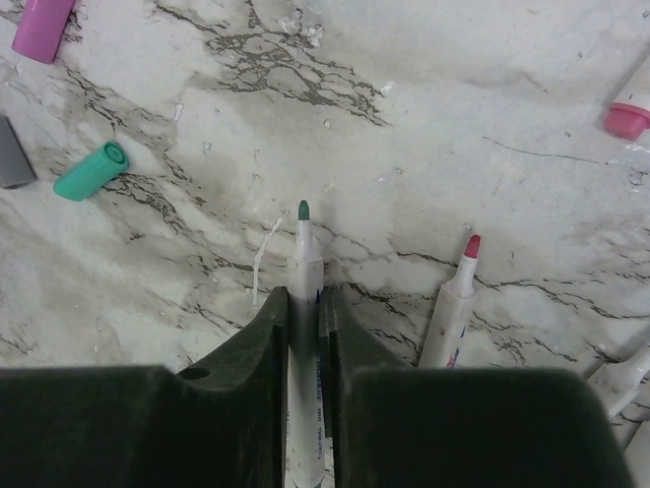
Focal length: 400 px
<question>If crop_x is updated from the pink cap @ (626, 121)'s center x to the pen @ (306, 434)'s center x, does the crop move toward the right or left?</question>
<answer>left</answer>
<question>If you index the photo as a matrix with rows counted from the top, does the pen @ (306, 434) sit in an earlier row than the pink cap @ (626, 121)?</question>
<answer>no</answer>
